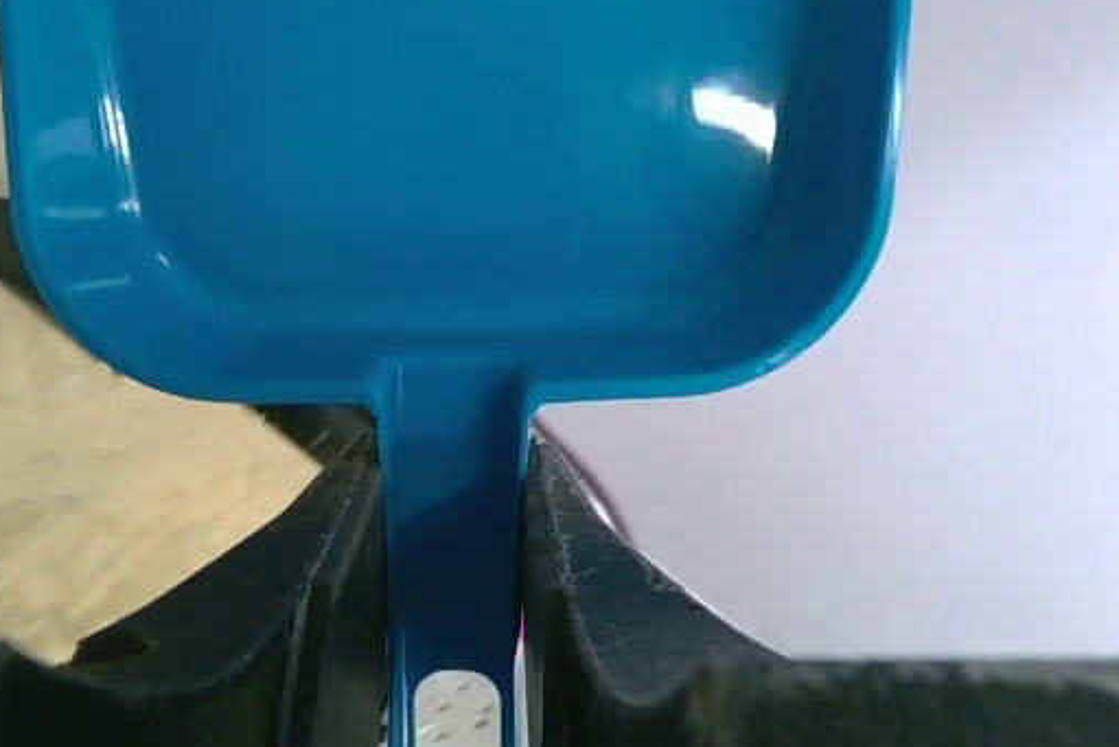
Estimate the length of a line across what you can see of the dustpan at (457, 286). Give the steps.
Actual size ≈ 11.0 cm
Edges: (40, 286), (861, 286)
Size in pixels = 861 − 40 = 821 px
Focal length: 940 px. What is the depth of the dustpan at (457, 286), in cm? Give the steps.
Depth = focal length × actual size / size in pixels = 940 × 11.0 / 821 = 12.6 cm
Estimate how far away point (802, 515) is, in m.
0.80
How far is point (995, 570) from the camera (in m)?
0.74
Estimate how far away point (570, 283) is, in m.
0.14
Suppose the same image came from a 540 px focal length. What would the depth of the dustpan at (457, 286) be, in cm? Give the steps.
Depth = focal length × actual size / size in pixels = 540 × 11.0 / 821 = 7.2 cm
